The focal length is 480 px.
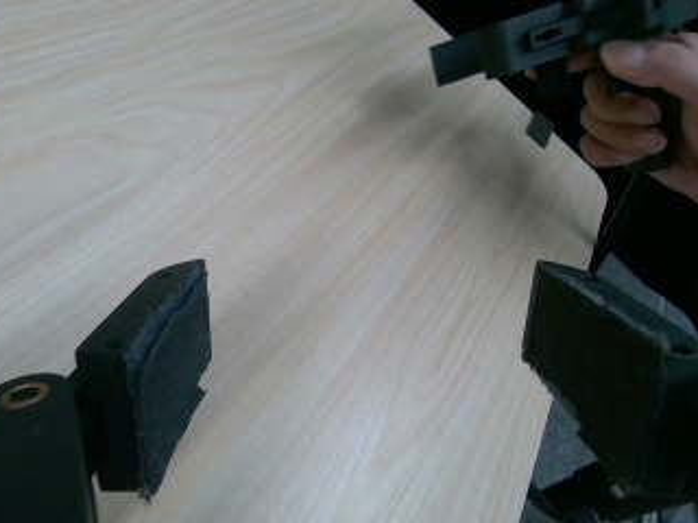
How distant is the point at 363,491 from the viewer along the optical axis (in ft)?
0.601

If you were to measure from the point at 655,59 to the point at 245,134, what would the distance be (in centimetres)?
20.5

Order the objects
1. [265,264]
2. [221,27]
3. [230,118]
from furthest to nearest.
1. [221,27]
2. [230,118]
3. [265,264]

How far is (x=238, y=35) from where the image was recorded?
28.1 centimetres

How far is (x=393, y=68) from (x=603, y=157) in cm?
15.6

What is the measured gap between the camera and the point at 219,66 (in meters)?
0.260

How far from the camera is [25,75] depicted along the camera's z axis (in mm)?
197

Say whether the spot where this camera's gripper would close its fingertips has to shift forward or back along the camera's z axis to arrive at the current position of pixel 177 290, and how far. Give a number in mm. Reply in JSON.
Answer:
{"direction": "back", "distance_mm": 29}

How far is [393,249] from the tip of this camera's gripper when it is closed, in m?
0.145

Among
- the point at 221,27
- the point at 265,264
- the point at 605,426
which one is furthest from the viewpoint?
the point at 221,27

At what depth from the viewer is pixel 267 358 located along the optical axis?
19.0cm

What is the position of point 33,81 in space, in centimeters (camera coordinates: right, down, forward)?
(-13.7, -7.8, 19.8)

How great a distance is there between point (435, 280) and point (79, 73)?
20.3 cm

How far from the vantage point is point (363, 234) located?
0.252 metres

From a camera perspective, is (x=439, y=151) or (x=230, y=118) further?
(x=439, y=151)

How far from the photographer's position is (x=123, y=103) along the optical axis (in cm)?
21.6

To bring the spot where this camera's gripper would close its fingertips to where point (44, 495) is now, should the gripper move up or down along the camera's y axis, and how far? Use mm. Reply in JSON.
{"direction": "down", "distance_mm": 17}

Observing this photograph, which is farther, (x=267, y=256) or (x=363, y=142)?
(x=363, y=142)

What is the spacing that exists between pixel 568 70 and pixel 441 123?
0.091 meters

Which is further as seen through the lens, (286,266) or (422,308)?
(422,308)

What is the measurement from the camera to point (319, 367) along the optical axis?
0.200 meters

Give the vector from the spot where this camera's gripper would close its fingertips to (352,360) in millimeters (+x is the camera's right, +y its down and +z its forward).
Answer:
(-3, 36, 96)

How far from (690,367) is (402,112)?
0.286 metres

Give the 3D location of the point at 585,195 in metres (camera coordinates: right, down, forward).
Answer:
(0.197, -0.056, 0.403)

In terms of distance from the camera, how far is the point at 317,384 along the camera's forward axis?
195mm

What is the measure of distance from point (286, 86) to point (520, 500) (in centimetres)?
25.1

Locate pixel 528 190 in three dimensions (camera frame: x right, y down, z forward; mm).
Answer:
(134, -53, 360)
